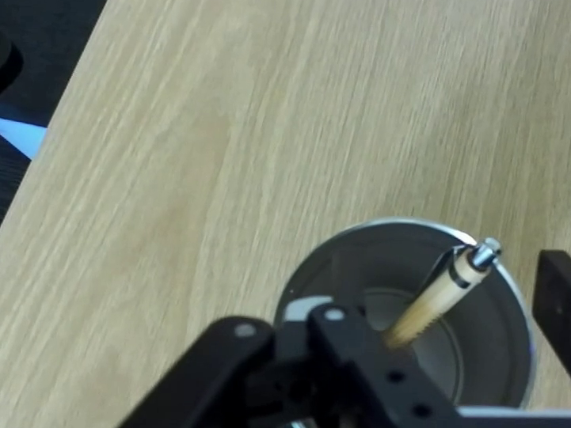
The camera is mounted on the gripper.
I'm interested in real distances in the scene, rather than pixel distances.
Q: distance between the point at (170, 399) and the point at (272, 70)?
I'd say 28.2 centimeters.

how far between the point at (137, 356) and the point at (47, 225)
Best guess: 9.1 centimeters.

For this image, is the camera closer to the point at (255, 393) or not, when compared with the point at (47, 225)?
yes

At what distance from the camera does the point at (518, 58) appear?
It's 34.3 centimeters away.

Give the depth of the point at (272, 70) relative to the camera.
I'd estimate 35.4 centimeters.

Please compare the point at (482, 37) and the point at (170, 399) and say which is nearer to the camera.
The point at (170, 399) is the nearer one.

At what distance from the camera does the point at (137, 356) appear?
Somewhere near 30.6 centimeters.

